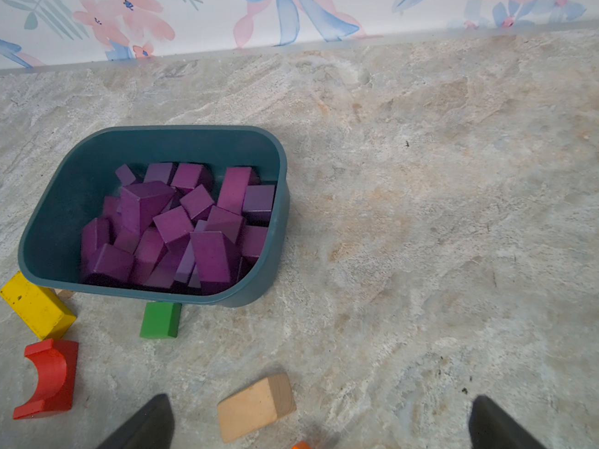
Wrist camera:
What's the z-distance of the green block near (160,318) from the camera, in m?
0.309 m

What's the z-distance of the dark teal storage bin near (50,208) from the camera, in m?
0.336 m

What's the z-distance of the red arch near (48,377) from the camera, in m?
0.312 m

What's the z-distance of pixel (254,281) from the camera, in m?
0.259 m

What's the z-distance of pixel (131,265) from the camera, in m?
0.328 m

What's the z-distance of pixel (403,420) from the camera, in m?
0.241 m

